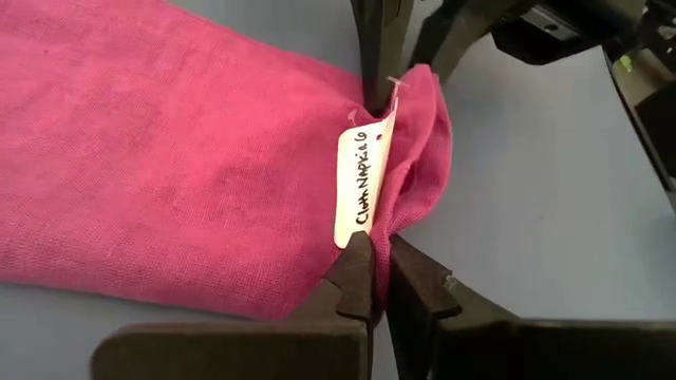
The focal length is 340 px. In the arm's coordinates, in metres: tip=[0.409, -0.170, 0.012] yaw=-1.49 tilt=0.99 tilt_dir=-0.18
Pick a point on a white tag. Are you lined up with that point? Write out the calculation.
White tag: at (359, 184)
Where the gripper would land if lowered straight down: (353, 270)
Error right in the image: about -0.006 m
Error up in the image: about 0.023 m
Image right, in the arm's axes = (cos(yaw), sin(yaw)) = (cos(-1.49), sin(-1.49)) = (0.081, -0.997)
Image up, in the arm's axes = (-sin(yaw), cos(yaw)) = (0.997, 0.081)
Move = error right * image right + error up * image up = -0.006 * (0.081, -0.997) + 0.023 * (0.997, 0.081) = (0.022, 0.008) m
New position = tip + move = (0.409, -0.170) + (0.022, 0.008) = (0.431, -0.162) m
Distance to move = sqrt(0.022^2 + 0.008^2) = 0.023 m
Lined up (within 0.02 m)? 0.023 >= 0.02, so no
